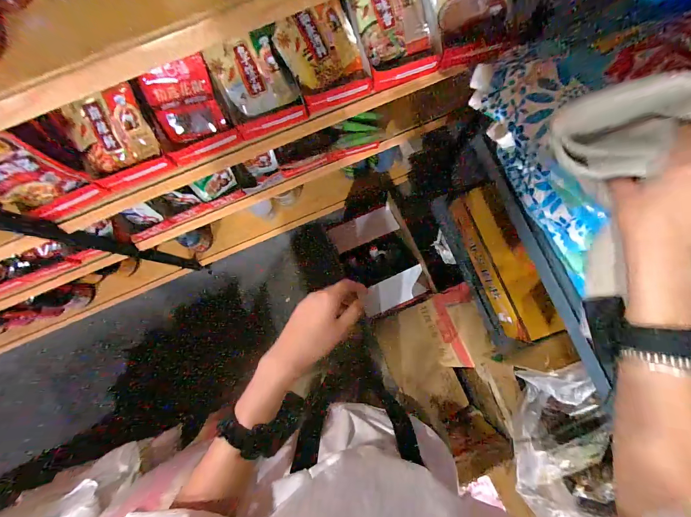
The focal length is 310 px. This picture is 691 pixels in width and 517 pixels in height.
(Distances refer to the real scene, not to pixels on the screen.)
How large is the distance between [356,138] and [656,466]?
3.058 feet

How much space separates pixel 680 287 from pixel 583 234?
16.7 centimetres

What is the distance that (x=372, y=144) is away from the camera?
1.004m

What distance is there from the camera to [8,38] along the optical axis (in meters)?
0.438

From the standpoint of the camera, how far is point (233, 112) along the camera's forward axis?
681mm

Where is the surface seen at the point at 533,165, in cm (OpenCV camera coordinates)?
(28.6, -14.1, 47.4)

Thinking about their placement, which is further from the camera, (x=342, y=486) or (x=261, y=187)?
(x=261, y=187)

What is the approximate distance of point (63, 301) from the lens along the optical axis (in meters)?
1.123

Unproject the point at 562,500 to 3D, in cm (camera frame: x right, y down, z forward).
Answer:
(43.2, 48.1, 61.9)

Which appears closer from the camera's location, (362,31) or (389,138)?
(362,31)

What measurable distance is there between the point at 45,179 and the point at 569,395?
3.535ft

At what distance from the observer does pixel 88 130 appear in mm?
612

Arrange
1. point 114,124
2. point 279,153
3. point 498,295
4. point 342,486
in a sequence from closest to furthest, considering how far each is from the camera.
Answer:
point 342,486 < point 114,124 < point 498,295 < point 279,153

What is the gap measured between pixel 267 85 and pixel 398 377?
3.016ft

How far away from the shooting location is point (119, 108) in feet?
1.962

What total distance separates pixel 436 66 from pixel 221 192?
665mm

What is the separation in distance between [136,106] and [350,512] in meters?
0.745

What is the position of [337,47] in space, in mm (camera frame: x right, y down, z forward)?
(-16, -449, 660)

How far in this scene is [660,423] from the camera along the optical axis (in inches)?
10.14

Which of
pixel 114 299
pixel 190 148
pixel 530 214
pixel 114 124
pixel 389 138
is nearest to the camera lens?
pixel 530 214

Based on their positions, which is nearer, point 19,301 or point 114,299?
point 19,301

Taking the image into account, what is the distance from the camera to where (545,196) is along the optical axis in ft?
1.551

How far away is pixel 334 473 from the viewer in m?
0.280
